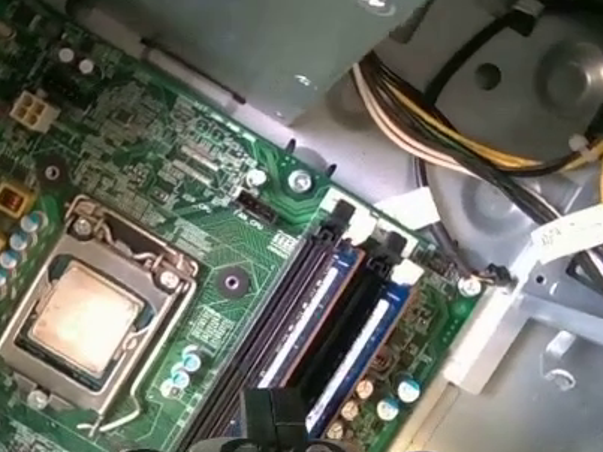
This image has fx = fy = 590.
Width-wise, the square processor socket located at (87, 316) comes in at 1.2 inches.
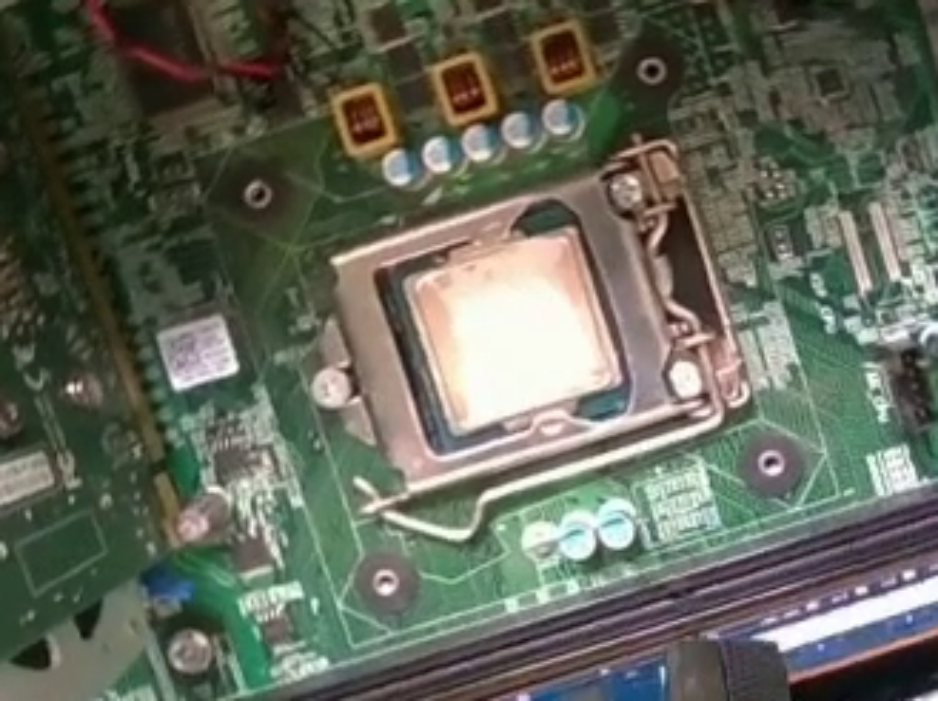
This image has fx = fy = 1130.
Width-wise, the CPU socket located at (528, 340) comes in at 2.0 inches.
